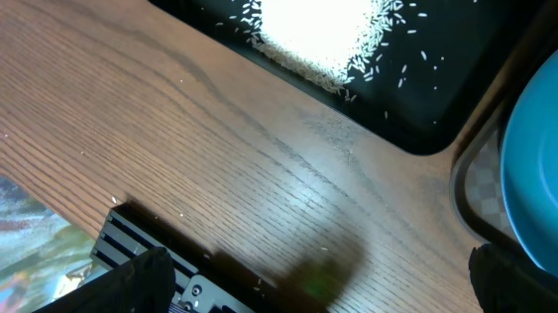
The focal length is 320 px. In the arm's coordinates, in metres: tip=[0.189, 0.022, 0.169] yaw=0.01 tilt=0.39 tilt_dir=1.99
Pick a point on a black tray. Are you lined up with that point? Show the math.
Black tray: pixel (470, 32)
Going straight down, the gripper lands at: (353, 170)
Gap right in the image ≈ 0.087 m
Gap up in the image ≈ 0.109 m
Image right, in the arm's axes = (cos(yaw), sin(yaw)) = (cos(0.01), sin(0.01)) = (1.000, 0.010)
Image up, in the arm's axes = (-sin(yaw), cos(yaw)) = (-0.010, 1.000)
Move = gap right × image right + gap up × image up = 0.087 × (1.000, 0.010) + 0.109 × (-0.010, 1.000) = (0.086, 0.110) m
New position = tip + move = (0.189, 0.022) + (0.086, 0.110) = (0.275, 0.132) m
Length of the move = √(0.086² + 0.110²) = 0.140 m
Lined up (within 0.02 m)? 0.140 ≥ 0.02, so no
